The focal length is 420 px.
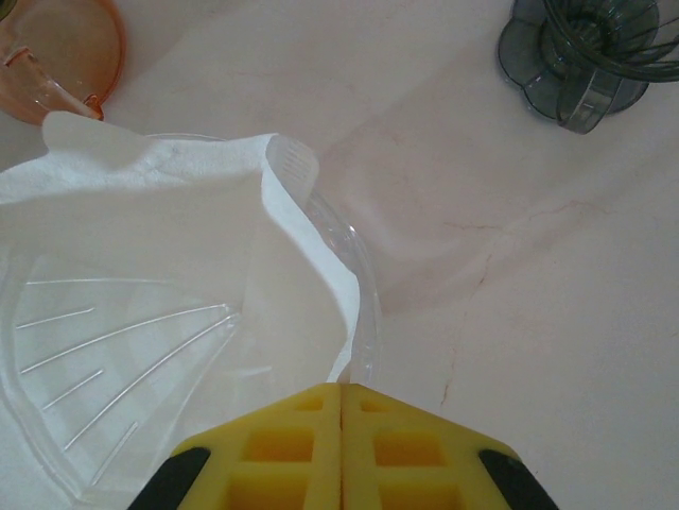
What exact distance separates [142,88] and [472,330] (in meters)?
0.274

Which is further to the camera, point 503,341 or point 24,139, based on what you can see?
point 24,139

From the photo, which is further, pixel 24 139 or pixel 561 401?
pixel 24 139

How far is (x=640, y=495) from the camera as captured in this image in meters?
0.261

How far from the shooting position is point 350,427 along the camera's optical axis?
0.230 ft

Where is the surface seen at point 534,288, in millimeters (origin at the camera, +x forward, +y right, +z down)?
(265, 125, 21)

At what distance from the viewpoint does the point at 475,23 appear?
0.869 feet

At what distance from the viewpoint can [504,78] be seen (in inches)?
10.40

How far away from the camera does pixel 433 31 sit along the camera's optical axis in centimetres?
26.7

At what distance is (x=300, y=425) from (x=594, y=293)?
0.255 metres

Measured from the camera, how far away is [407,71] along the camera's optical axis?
10.58 inches

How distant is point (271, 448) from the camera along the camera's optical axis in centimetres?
7.2

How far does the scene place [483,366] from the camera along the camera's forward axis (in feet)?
0.879

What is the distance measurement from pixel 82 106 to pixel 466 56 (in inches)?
9.10

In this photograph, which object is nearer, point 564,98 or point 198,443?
point 198,443

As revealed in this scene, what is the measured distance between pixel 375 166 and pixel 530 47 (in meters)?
0.117

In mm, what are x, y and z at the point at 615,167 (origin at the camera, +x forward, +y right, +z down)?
(260, 175, -55)

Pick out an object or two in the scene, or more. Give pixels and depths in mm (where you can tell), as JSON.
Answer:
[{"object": "coffee filter", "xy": [160, 214]}, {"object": "orange dripper", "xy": [54, 54], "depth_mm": 280}, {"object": "grey dripper", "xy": [590, 54], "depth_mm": 183}, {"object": "clear dripper", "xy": [361, 287]}]
